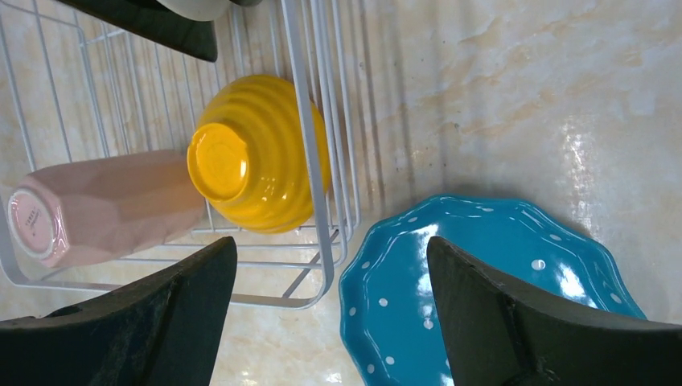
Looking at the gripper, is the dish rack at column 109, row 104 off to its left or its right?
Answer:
left
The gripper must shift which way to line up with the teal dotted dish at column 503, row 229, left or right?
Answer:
right
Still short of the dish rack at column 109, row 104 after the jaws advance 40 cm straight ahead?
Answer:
no
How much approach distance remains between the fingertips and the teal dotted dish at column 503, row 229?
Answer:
2.0 in
